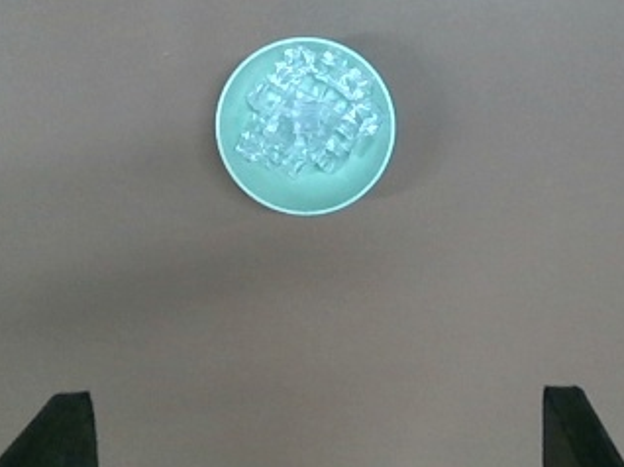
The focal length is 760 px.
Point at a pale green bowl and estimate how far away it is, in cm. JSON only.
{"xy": [314, 193], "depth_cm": 59.9}
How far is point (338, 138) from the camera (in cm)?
60.1
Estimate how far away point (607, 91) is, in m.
0.622
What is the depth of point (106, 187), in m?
0.628
